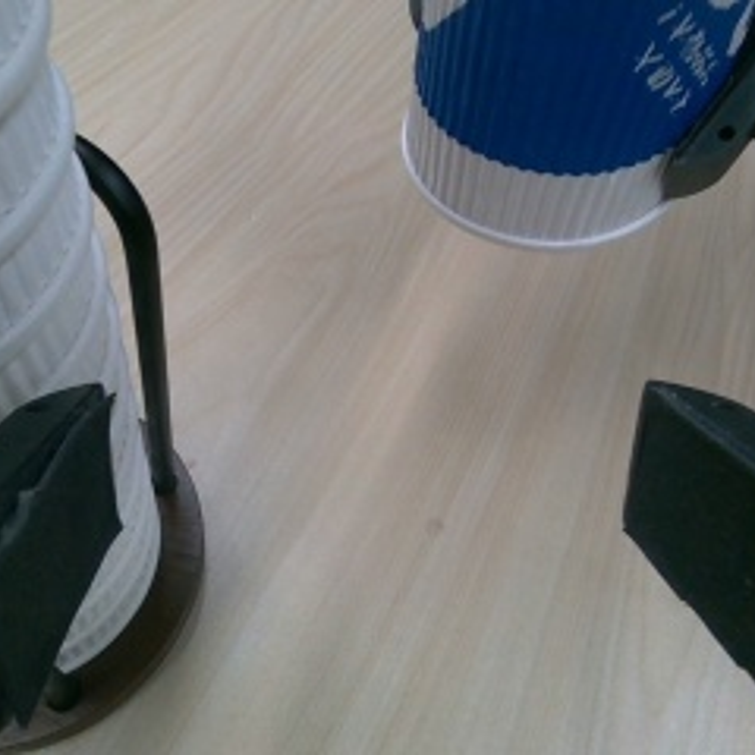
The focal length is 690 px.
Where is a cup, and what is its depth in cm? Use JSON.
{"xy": [567, 86], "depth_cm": 13.0}
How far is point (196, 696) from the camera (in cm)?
19.1
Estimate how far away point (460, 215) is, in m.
0.168
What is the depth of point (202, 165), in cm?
33.3
